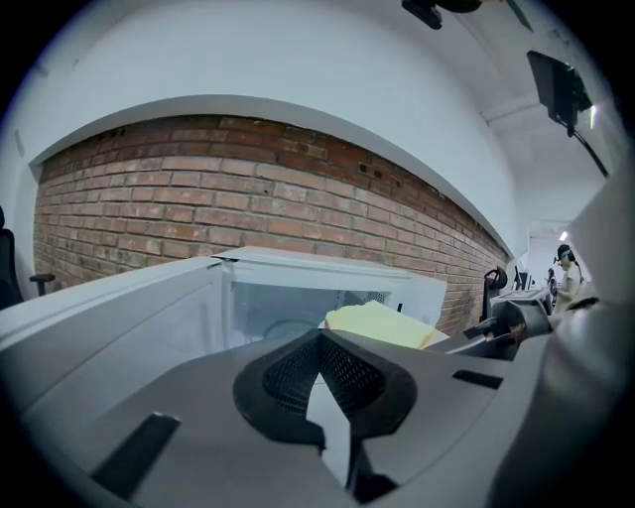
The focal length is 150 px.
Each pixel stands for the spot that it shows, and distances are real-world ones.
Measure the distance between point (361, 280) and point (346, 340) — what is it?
0.549ft

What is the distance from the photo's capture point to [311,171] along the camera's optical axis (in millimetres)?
491

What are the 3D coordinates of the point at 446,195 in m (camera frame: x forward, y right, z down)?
(0.666, 0.731, -0.339)

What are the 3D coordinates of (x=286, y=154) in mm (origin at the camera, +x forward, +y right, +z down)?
(460, -112, -353)

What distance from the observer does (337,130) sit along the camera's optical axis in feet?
1.37

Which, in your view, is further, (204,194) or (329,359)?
(204,194)

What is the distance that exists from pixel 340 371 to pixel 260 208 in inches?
19.13

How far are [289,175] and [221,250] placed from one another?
33.8cm

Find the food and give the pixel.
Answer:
[383, 323]

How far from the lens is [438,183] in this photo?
1.880ft

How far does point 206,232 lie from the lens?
16.44 inches

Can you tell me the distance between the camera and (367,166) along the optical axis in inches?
21.68

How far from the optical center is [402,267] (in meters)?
0.66

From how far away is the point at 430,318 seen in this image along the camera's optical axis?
26.6cm

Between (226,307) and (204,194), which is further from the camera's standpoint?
(204,194)

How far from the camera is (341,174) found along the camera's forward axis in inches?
20.64

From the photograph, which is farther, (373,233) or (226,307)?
(373,233)

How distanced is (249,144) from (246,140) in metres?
0.02
